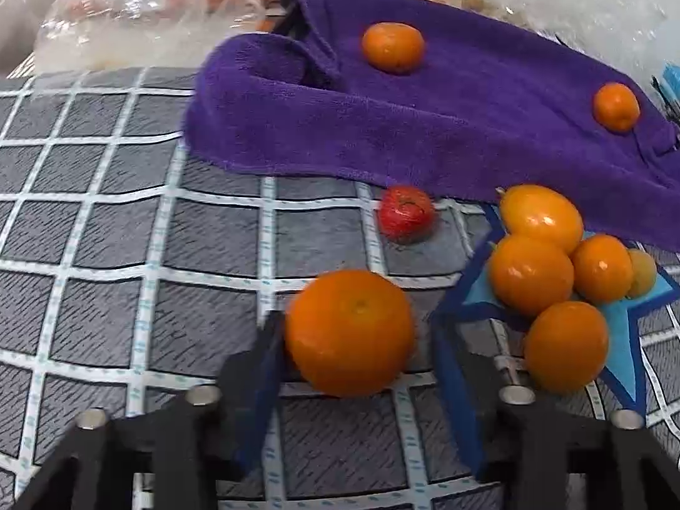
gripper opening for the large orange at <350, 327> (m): 0.036
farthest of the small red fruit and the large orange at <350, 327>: small red fruit
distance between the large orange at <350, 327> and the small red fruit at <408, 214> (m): 0.060
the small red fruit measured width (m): 0.023
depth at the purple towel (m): 0.241
